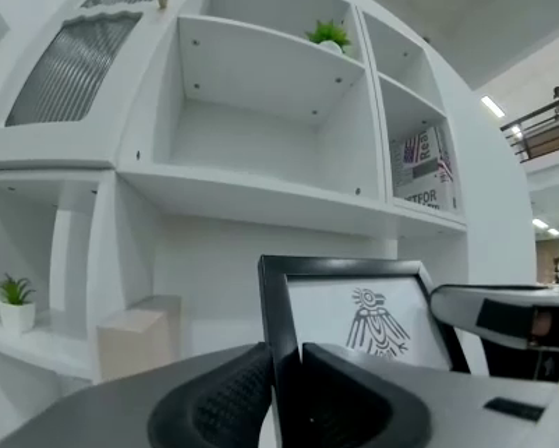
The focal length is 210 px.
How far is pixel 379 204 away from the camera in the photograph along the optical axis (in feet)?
1.089

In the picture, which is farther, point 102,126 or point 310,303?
point 102,126

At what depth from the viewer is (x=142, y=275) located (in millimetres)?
345

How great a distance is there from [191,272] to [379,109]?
21.93 inches

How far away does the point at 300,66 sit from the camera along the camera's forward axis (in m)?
0.404

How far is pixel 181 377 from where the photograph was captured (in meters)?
0.062

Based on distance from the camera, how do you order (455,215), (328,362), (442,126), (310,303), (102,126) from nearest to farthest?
1. (328,362)
2. (310,303)
3. (102,126)
4. (455,215)
5. (442,126)

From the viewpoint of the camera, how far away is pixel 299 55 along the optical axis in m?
0.375

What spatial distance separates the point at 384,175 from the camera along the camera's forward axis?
1.133 ft

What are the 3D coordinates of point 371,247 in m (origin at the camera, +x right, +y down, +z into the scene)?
(0.296, 0.074, 0.638)

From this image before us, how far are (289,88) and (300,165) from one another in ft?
0.655

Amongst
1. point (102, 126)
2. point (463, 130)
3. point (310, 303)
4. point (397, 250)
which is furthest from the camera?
point (463, 130)

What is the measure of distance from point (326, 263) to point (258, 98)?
52.1 cm

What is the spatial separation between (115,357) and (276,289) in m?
0.222

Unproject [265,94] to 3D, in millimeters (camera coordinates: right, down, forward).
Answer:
(-37, -331, 496)

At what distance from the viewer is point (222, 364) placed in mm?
75

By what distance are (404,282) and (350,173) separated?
12.50 inches

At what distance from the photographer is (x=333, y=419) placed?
0.234ft

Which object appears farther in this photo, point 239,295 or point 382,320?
point 239,295

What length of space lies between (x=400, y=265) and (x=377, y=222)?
0.297m

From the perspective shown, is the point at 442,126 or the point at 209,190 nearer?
the point at 209,190

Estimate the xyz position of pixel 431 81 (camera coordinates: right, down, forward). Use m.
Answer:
(0.463, -0.451, 0.502)

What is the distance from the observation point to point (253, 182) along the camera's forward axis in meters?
0.274
